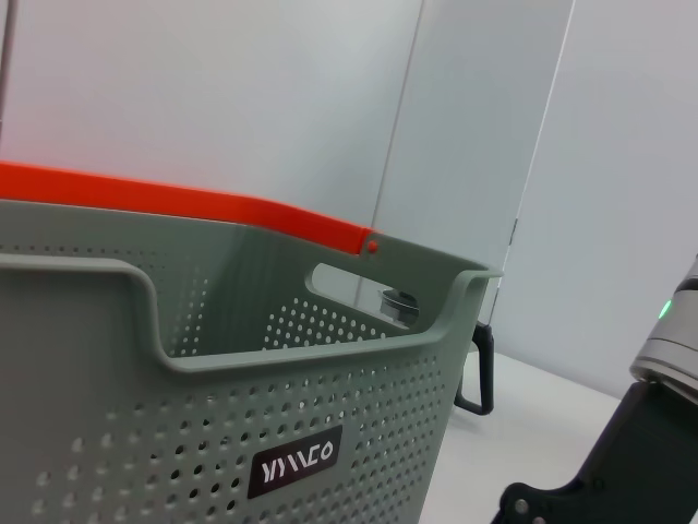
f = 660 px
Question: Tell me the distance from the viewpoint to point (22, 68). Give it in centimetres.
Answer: 43.8 cm

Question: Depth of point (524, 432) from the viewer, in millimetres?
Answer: 719 mm

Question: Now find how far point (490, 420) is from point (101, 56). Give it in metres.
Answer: 0.528 m

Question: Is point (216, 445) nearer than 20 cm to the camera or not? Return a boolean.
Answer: False

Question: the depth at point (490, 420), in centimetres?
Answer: 73.3 cm

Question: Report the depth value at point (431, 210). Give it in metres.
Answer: 0.829 m

